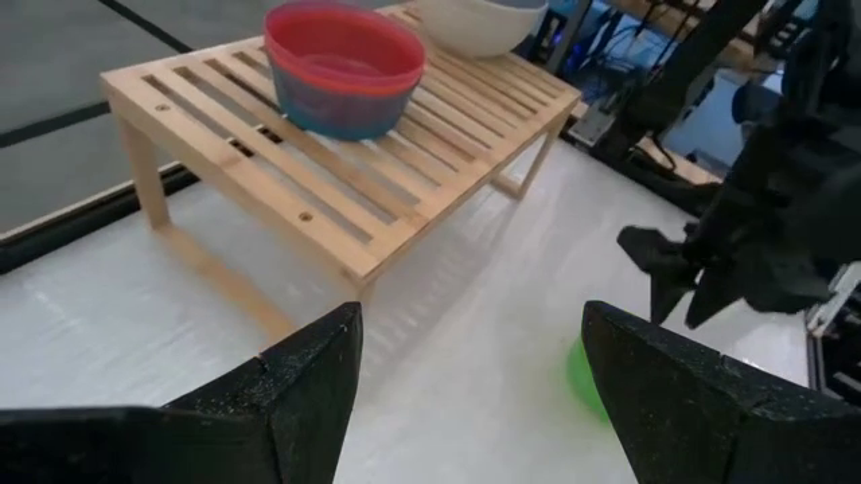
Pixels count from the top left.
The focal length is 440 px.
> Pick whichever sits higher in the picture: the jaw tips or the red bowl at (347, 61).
the red bowl at (347, 61)
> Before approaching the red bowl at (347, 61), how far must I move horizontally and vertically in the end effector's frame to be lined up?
8.4 cm left, 7.7 cm up
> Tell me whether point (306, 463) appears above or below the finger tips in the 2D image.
below
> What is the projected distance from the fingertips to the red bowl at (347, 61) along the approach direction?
about 29.7 cm
